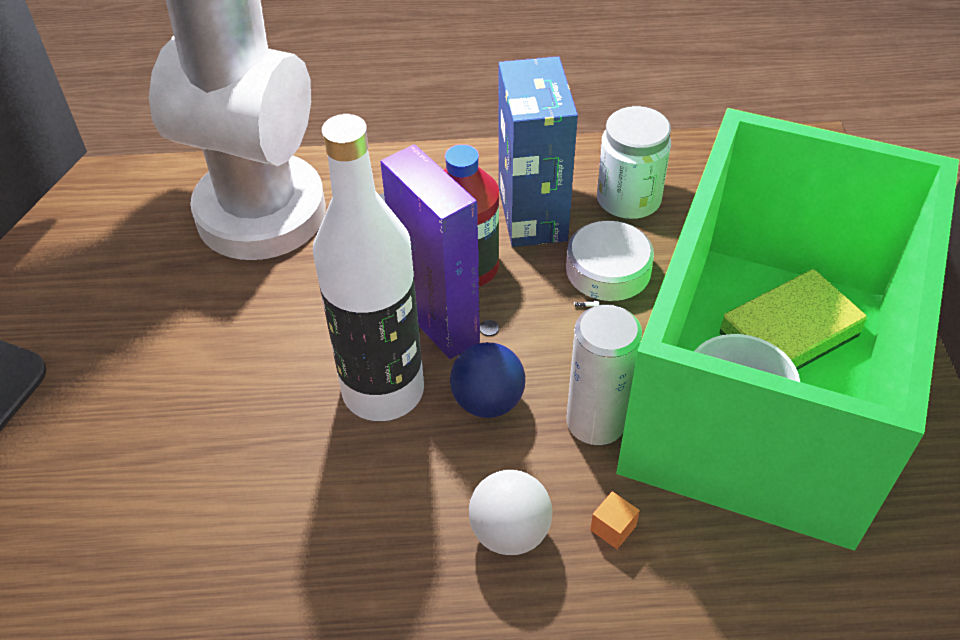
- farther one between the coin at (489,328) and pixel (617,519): the coin at (489,328)
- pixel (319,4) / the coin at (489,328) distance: 1.811m
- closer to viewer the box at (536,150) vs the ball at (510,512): the ball
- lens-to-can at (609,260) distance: 0.963m
